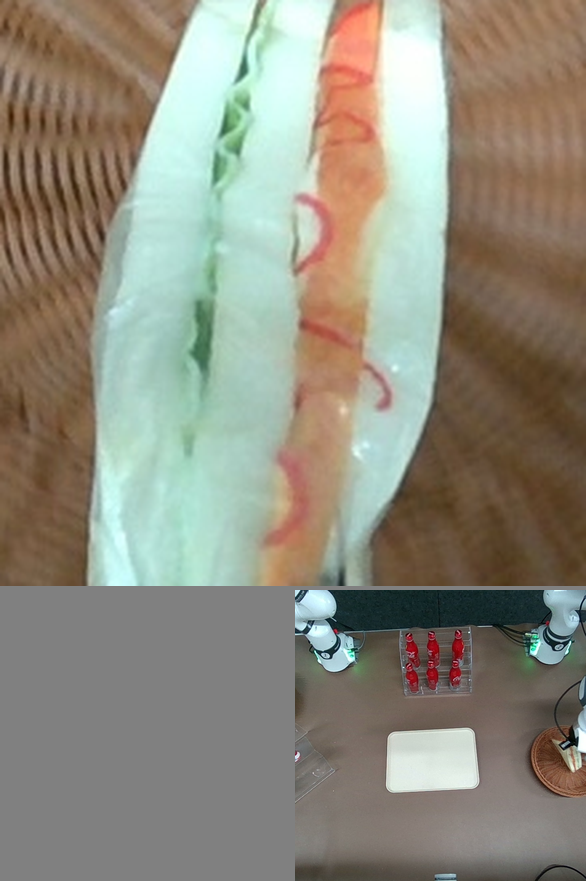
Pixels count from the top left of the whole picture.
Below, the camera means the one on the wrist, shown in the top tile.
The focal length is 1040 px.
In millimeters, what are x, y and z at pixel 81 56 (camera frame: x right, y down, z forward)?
(-59, -66, 287)

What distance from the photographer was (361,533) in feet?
0.44

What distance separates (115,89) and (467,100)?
0.10 metres

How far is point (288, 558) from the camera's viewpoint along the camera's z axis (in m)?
0.13

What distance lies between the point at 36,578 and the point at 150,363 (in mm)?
176

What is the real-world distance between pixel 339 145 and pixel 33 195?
162mm

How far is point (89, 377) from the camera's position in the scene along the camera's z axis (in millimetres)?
305

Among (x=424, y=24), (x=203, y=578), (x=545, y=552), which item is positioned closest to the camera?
(x=203, y=578)

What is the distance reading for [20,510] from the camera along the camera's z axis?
0.982 ft

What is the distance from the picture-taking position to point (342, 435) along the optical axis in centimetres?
13.8

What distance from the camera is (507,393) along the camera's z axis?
0.29 metres

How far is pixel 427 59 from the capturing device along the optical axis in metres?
0.17

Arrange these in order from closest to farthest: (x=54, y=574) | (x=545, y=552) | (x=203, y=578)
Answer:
(x=203, y=578) → (x=545, y=552) → (x=54, y=574)

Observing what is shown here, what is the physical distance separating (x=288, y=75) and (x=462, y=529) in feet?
0.55

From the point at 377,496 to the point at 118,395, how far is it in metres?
0.04

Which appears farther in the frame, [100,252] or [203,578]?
[100,252]

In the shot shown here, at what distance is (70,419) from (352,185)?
0.593ft

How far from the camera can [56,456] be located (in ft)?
1.01

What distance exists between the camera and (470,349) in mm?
288

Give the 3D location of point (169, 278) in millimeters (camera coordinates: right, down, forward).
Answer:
(-17, -2, 145)

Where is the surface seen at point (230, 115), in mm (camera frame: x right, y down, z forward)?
(-10, -27, 158)

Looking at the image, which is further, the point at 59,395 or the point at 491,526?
the point at 59,395

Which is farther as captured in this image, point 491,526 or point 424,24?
point 491,526
